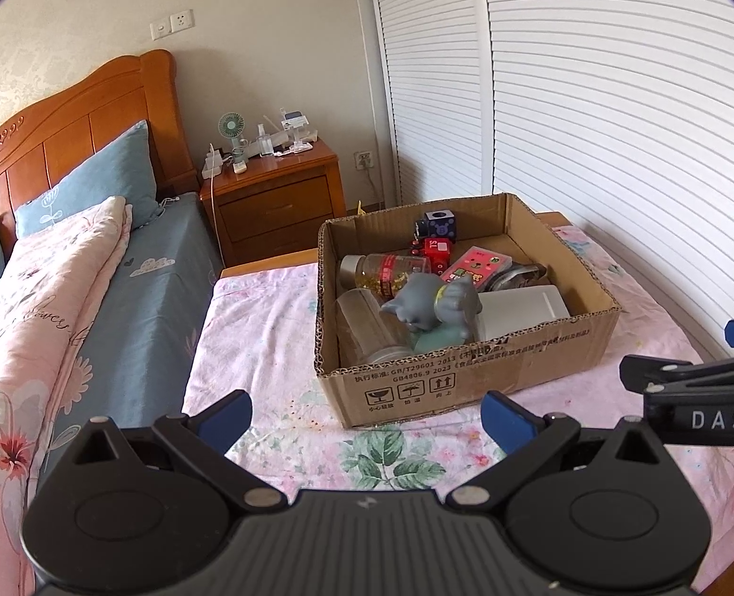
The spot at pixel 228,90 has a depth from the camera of 116.0 cm.
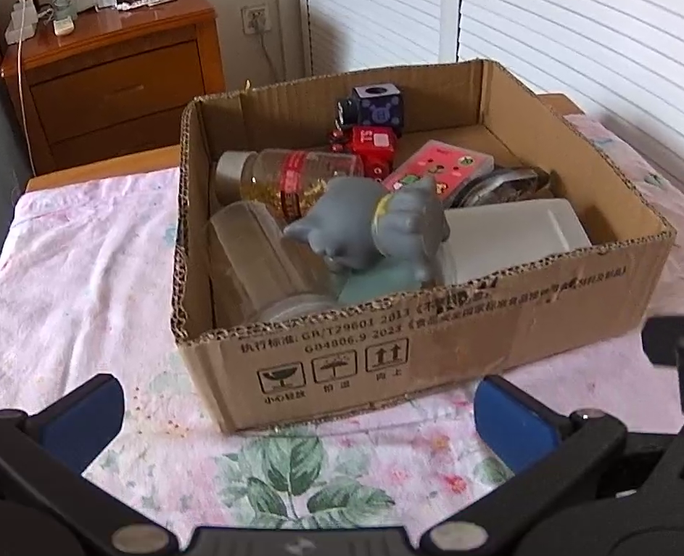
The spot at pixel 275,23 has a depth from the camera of 147.8 cm.
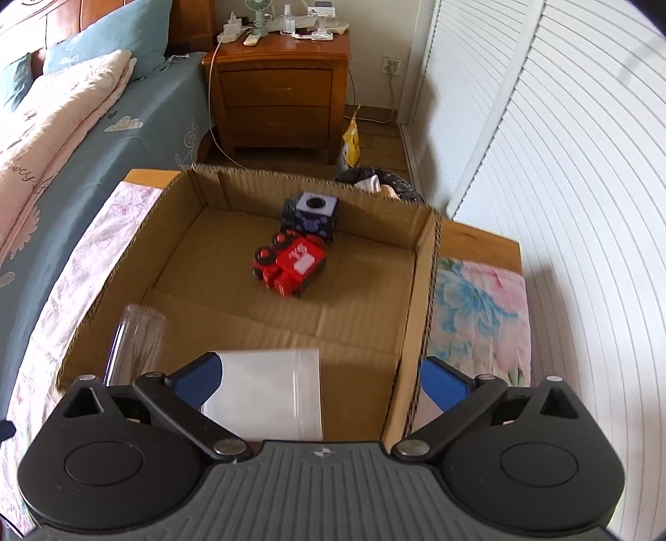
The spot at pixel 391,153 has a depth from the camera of 124.1 cm.
